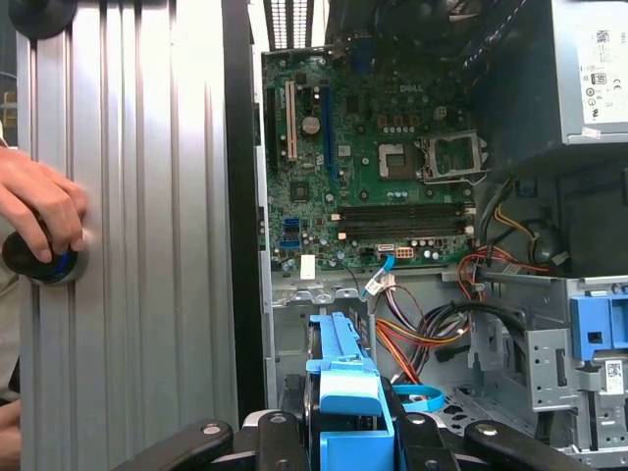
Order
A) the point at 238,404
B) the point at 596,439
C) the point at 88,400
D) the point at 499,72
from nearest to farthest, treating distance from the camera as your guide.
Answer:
the point at 238,404 < the point at 596,439 < the point at 499,72 < the point at 88,400

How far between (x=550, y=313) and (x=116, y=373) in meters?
0.444

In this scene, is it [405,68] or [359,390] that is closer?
[359,390]

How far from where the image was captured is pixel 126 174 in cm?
44.5

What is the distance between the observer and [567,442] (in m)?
0.295

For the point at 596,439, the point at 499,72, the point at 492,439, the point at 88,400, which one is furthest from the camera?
the point at 88,400

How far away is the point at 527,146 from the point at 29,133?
20.81 inches

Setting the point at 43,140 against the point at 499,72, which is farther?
the point at 43,140

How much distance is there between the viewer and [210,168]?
45.0 centimetres

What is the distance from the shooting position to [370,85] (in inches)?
17.37

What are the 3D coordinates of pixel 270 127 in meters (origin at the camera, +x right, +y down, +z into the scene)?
(-0.049, -0.127, 0.432)

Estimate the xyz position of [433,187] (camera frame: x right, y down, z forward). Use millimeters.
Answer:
(135, -60, 439)

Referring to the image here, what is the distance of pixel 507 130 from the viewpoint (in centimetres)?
37.5

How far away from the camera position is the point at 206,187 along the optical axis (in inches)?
17.67

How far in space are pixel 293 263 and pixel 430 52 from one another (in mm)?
266

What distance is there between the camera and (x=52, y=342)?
43.1cm

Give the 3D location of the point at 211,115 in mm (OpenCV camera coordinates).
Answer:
(-120, -147, 453)

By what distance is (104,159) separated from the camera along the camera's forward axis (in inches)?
17.48

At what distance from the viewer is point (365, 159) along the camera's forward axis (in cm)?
43.5

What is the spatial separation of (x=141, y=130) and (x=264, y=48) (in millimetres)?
169

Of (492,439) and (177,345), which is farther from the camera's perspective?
(177,345)

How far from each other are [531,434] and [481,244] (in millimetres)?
190

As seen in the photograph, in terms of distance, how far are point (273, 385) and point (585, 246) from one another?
35.9 centimetres
